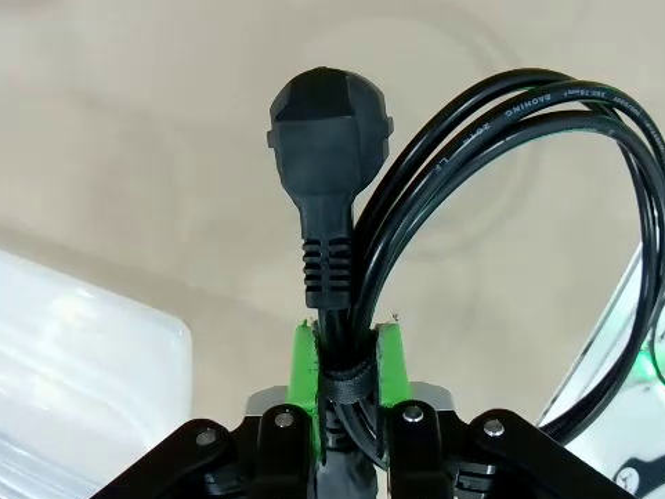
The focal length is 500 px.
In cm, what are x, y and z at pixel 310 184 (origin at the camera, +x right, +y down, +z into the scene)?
(-0.5, -1.6, 12.2)

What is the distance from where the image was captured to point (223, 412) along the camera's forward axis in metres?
0.409

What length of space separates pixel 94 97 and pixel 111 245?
111 mm

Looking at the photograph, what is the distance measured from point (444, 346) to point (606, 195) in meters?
0.155

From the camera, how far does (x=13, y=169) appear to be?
13.34 inches

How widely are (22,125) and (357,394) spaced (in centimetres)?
33.2

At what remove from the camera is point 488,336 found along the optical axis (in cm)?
34.5

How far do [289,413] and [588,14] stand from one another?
275 mm

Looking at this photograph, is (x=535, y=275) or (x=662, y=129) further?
(x=535, y=275)

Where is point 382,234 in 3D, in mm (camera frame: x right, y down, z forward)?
(13, -4, 133)

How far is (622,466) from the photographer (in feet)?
1.472

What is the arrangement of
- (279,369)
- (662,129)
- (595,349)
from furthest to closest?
1. (595,349)
2. (279,369)
3. (662,129)

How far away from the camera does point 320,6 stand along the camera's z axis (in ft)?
0.878

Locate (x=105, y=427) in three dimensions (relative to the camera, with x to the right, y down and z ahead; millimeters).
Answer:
(-219, 173, 430)

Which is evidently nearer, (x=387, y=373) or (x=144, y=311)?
(x=387, y=373)

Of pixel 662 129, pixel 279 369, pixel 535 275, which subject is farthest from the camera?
pixel 279 369

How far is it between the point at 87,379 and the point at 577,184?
0.319 m

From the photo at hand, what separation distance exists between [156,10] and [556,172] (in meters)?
0.272

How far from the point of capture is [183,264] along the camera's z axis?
1.154 ft

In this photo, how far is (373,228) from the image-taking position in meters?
0.135

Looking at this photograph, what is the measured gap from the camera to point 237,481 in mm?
99

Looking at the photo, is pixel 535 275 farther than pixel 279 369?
No

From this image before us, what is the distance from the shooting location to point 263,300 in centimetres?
35.5
